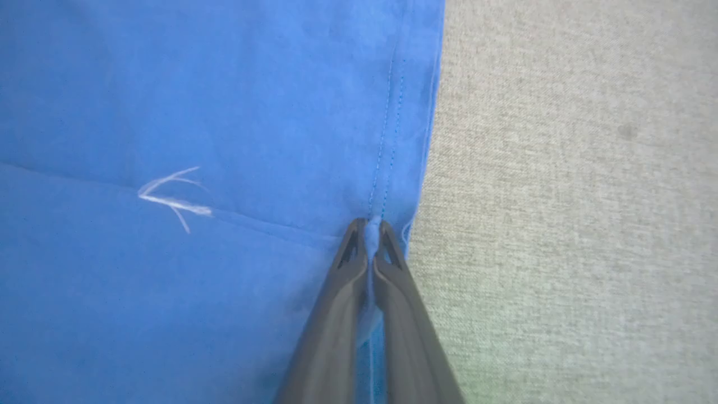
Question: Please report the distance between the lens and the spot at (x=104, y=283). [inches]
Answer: 3.5

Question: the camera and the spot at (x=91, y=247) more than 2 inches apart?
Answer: Yes

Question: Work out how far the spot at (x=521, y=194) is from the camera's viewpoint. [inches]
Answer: 4.3

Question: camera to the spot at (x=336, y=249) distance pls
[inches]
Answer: 3.8

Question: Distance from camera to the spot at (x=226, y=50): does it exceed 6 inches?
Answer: No

